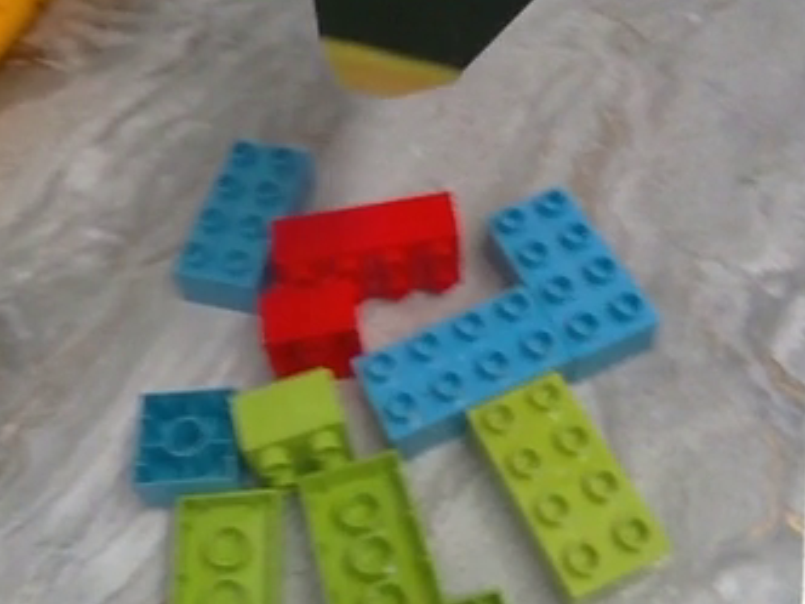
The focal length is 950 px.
between the light blue brick at (471, 357) and the studded blue brick at (260, 187) which is further from camera
Answer:
the studded blue brick
How far should the jaws open to grab the lime green brick at (595, 532)?
Answer:
3.2 cm
Measure longest side of the lime green brick at (595, 532).
Answer:
6.3 cm
